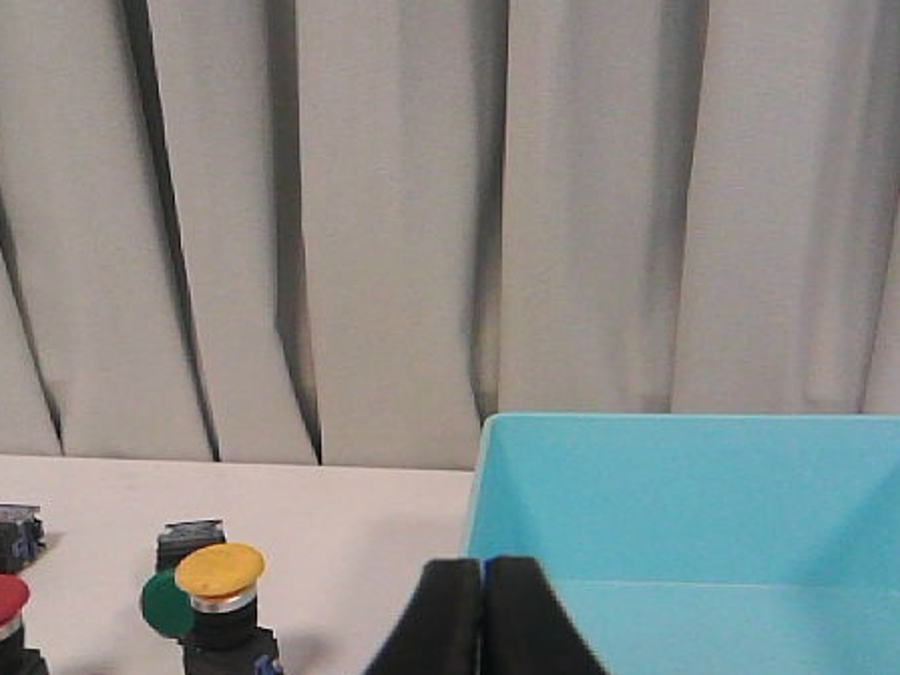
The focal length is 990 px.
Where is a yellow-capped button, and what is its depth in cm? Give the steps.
Location: (219, 569)
Endpoints: (175, 570), (262, 570)
Size in pixels = 262 − 175 = 87 px
Real size ≈ 3.7 cm
Distance = focal length × real size ÷ size in pixels = 990 × 3.7 ÷ 87 = 42.1 cm
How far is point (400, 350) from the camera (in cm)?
66.9
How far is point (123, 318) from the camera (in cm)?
68.7
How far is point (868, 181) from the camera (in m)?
0.598
